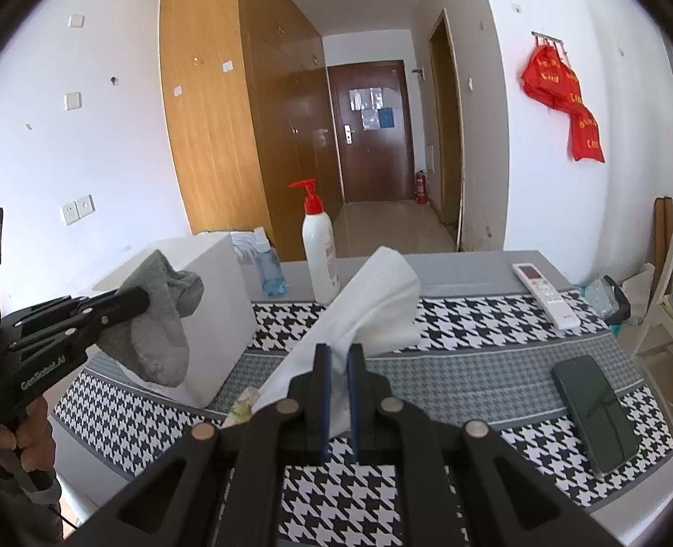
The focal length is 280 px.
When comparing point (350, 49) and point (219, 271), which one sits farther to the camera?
point (350, 49)

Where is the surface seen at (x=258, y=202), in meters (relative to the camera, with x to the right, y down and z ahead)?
(-0.436, -0.396, 1.472)

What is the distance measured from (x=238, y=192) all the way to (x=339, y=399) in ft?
5.06

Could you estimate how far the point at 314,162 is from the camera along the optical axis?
2.45 meters

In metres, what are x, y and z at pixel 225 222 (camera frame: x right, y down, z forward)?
(-0.675, -0.313, 1.566)

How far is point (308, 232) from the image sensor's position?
402 mm

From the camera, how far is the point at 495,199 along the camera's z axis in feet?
4.26

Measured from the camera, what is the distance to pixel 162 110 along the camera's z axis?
47.64 inches

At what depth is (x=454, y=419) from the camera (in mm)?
235

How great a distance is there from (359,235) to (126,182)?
215.3cm

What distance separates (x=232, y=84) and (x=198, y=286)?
142.5 centimetres

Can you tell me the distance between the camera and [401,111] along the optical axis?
3.17 meters

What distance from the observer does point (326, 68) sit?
2.99 m

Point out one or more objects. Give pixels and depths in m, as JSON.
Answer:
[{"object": "white tissue", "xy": [374, 293], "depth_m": 0.130}]

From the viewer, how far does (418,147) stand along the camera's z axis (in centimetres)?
337.9

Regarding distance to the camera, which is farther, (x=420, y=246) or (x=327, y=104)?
(x=327, y=104)

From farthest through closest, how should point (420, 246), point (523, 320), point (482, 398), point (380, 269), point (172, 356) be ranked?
point (420, 246), point (523, 320), point (482, 398), point (172, 356), point (380, 269)

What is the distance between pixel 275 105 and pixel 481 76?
1271 millimetres
